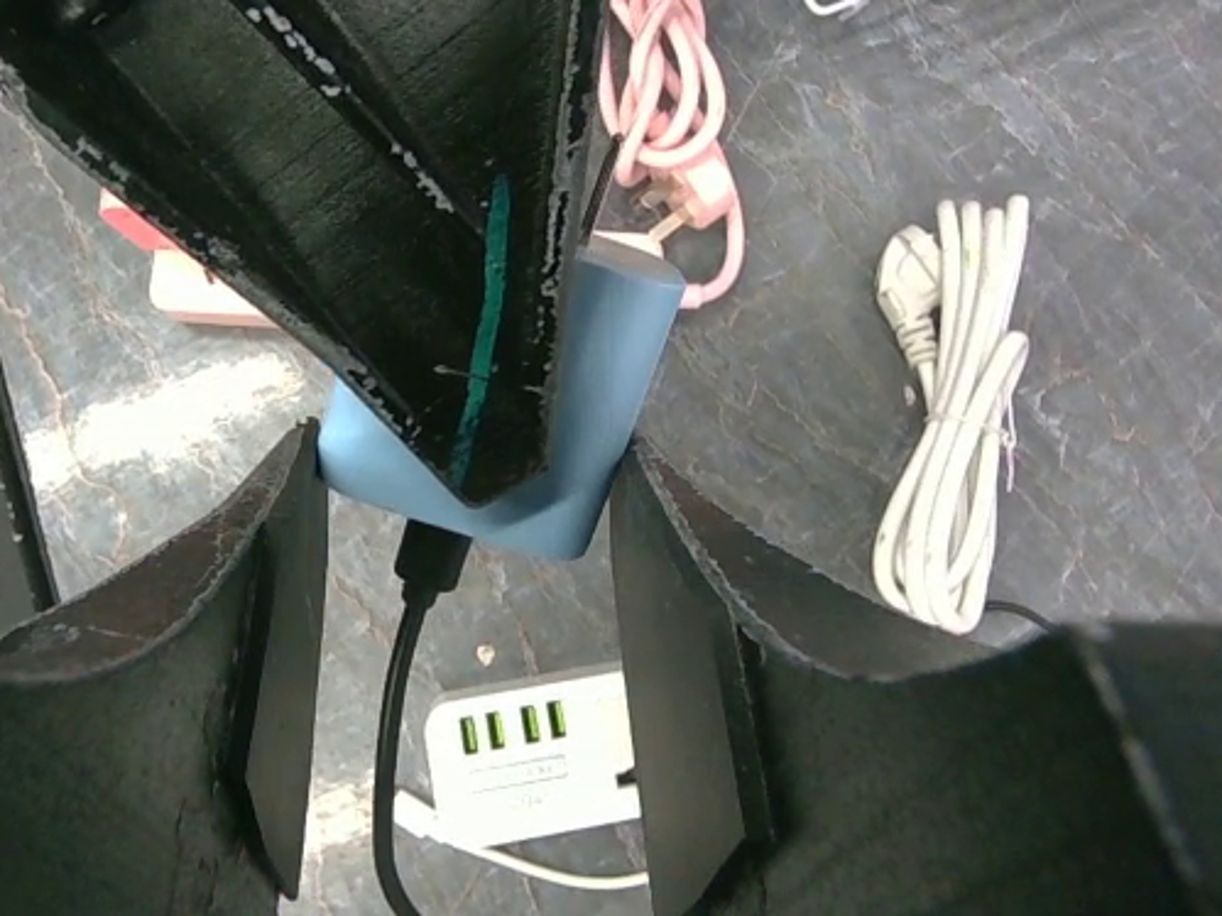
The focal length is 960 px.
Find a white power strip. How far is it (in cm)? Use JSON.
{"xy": [532, 755], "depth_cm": 33.1}
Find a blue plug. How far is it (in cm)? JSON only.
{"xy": [625, 292], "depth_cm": 12.4}
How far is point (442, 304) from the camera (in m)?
0.109
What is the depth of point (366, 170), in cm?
10.1
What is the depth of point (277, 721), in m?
0.101
